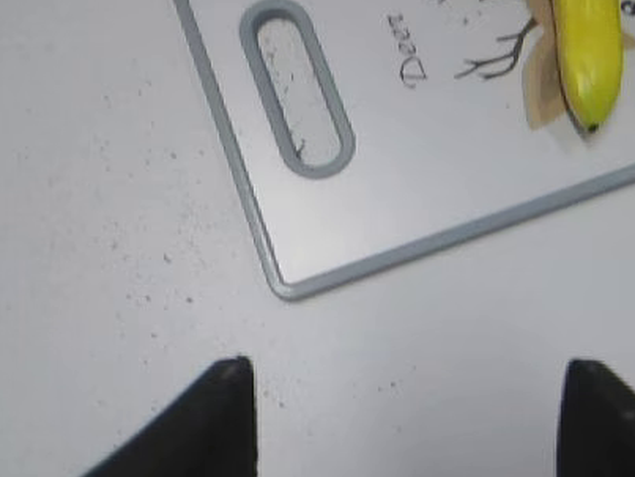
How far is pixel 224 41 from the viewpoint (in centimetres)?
41.1

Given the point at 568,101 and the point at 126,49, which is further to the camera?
the point at 126,49

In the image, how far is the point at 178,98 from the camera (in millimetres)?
413

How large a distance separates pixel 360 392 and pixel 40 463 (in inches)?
6.03

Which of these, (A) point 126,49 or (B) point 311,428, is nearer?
(B) point 311,428

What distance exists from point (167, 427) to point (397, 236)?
292 mm

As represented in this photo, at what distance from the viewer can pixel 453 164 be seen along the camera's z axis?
38.7 cm

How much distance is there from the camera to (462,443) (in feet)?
1.209

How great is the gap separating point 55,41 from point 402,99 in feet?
0.611

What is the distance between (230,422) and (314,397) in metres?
0.280

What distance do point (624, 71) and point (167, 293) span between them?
258 millimetres

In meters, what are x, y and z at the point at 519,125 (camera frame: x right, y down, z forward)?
(0.103, -0.058, 0.386)

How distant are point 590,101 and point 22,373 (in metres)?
0.303

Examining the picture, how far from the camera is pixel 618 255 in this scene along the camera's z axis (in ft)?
1.238

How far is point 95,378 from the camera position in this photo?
1.281 ft

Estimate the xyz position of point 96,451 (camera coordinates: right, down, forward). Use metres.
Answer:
(-0.103, 0.100, 0.384)

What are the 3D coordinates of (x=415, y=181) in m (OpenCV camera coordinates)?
(0.049, -0.029, 0.388)

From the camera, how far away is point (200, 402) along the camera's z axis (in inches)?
4.06

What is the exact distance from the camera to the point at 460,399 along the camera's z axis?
37.2 cm

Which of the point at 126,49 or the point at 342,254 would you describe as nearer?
the point at 342,254

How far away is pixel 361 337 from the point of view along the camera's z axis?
1.254ft
